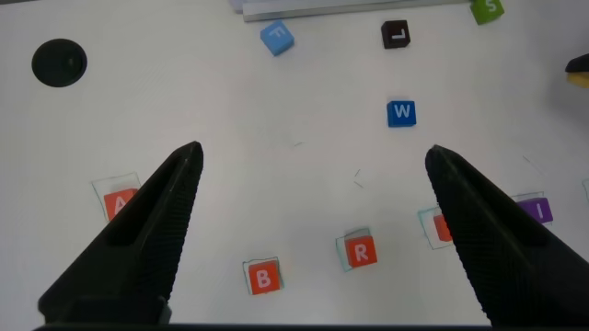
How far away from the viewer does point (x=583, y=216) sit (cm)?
38.1 cm

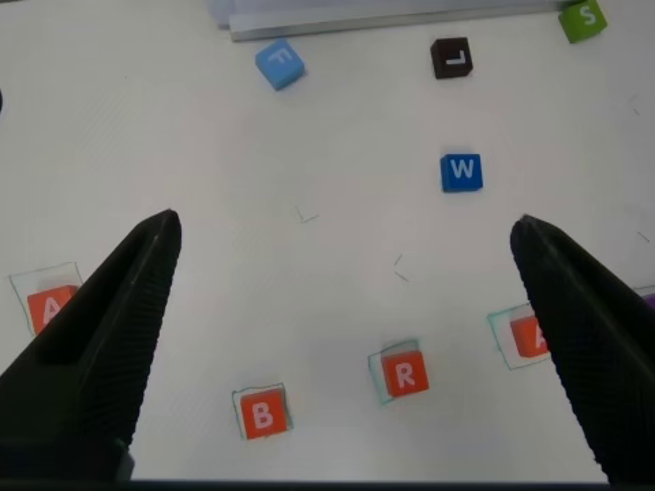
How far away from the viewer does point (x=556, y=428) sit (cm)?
36.7 cm

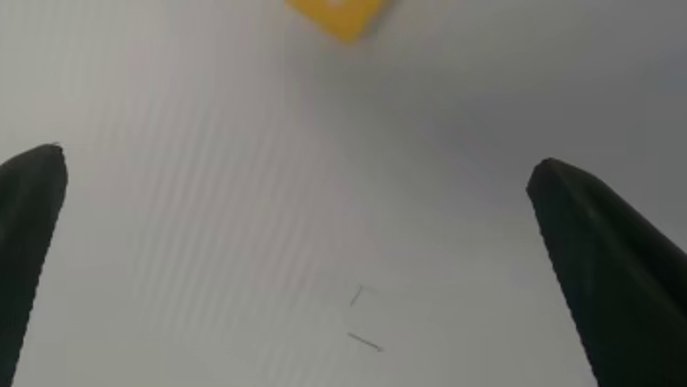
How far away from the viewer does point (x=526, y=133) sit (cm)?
20.2 cm

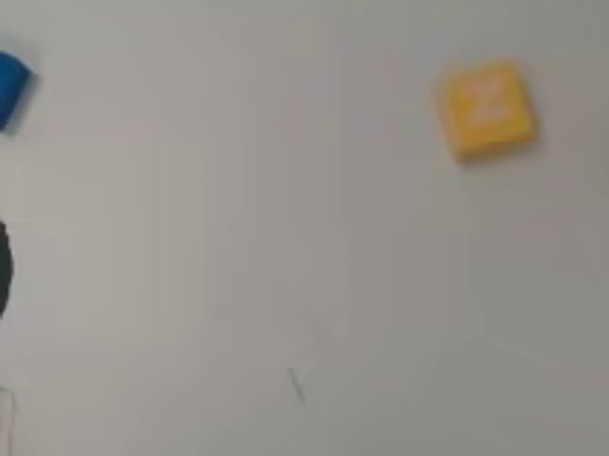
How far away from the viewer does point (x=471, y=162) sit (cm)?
36.3 cm

